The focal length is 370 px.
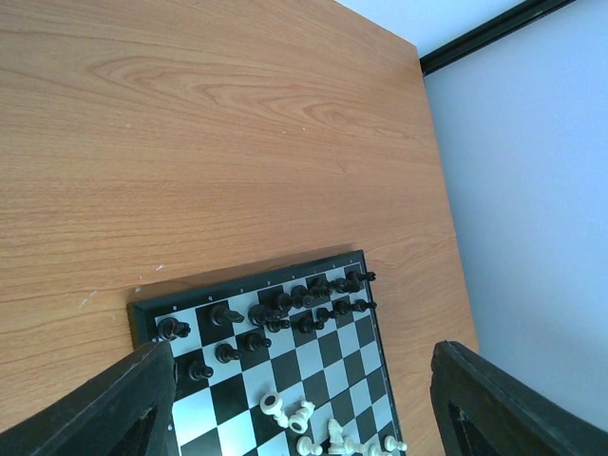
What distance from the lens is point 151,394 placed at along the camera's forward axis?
81 mm

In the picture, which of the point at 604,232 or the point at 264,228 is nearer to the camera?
the point at 264,228

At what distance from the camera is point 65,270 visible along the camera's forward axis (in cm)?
25.5

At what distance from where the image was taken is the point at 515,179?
0.682 m

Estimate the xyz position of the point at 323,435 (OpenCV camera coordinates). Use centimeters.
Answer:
(2.3, 20.3, 36.3)

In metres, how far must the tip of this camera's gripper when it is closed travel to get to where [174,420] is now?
0.226

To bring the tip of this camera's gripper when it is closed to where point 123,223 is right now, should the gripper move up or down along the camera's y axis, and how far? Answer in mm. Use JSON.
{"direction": "up", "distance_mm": 39}

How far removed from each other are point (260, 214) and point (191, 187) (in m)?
0.079

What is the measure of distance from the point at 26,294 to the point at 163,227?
0.347 feet

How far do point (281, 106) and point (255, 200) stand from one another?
12.7cm

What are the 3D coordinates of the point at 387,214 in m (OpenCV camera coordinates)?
(0.126, -0.023, 0.543)

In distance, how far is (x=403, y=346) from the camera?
1.678 ft

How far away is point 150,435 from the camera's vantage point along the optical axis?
0.265 ft

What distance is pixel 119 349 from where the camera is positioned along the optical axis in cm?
27.0

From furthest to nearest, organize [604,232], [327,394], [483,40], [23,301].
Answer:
1. [483,40]
2. [604,232]
3. [327,394]
4. [23,301]

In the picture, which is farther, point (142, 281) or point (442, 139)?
point (442, 139)

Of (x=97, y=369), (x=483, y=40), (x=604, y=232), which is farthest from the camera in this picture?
(x=483, y=40)

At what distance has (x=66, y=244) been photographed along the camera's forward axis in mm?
259

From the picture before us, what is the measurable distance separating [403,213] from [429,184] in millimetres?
118

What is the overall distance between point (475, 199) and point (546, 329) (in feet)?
0.875

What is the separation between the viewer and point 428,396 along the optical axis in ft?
1.749

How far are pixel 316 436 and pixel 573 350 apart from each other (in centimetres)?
53.4

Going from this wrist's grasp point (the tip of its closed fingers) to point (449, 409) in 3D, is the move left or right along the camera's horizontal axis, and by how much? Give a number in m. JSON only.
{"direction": "right", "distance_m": 0.033}

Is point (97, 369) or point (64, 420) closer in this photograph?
point (64, 420)

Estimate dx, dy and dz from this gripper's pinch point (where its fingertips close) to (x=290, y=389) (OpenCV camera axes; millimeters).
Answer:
(-10, 116, 252)

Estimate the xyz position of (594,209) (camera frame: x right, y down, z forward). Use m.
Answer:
(0.483, -0.034, 0.605)

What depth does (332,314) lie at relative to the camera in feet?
1.229
